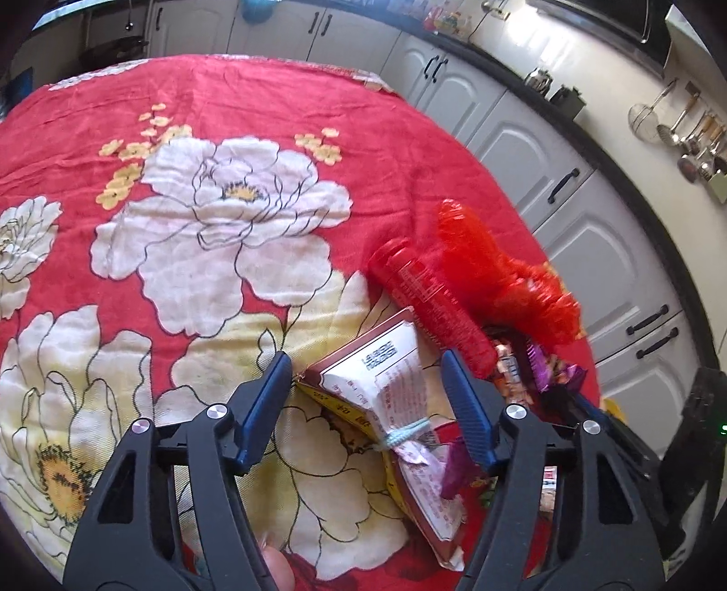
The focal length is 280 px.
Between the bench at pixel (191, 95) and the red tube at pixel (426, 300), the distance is 12.2 inches.
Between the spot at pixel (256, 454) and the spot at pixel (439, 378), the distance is 4.3 inches.
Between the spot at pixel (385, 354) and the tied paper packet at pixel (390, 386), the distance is 0.5 inches.
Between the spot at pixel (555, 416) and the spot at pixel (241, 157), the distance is 11.7 inches.
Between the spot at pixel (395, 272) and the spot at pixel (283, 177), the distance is 4.3 inches.
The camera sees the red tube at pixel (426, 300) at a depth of 5.7 inches.
